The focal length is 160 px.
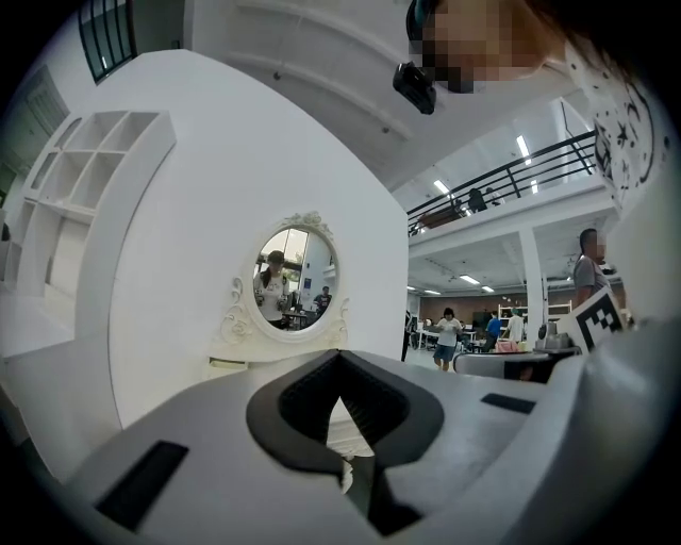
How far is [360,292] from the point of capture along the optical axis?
1006 millimetres

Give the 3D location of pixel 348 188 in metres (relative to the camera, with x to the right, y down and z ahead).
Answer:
(0.058, -0.613, 1.100)

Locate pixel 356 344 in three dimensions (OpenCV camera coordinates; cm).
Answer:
(10.1, 44.6, 94.4)

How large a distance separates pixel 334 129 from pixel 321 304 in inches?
195.15

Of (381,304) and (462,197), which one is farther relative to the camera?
(462,197)

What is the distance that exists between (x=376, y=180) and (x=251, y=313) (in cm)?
139.2

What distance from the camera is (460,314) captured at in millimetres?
5770

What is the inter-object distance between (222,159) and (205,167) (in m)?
0.112

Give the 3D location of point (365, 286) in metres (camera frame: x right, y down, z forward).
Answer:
(0.162, 0.094, 1.037)

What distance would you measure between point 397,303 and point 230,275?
1120mm

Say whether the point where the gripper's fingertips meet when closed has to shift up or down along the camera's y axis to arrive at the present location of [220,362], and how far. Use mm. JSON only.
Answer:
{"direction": "down", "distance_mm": 315}

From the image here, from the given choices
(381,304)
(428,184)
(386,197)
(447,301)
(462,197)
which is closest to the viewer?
(381,304)

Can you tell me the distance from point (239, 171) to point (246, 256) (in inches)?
20.07

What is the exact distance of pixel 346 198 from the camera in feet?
3.510

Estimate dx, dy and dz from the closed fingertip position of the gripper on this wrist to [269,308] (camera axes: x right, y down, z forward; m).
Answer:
(-0.362, 0.126, 0.647)

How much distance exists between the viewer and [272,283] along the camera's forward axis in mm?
784

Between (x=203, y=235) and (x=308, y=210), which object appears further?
(x=308, y=210)

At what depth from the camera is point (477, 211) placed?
274.8cm

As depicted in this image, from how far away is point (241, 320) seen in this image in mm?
656

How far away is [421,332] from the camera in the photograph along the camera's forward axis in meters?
5.425

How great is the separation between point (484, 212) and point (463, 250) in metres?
0.930

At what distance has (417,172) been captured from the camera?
14.170 feet

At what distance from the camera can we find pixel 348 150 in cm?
119.7

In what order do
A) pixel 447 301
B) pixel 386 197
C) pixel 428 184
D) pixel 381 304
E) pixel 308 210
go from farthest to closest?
1. pixel 447 301
2. pixel 428 184
3. pixel 386 197
4. pixel 381 304
5. pixel 308 210

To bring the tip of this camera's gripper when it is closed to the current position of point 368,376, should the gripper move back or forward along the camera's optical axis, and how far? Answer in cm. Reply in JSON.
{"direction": "back", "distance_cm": 3.7}

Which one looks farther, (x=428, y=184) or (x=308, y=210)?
(x=428, y=184)

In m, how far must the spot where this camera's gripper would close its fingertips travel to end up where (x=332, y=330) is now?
0.806
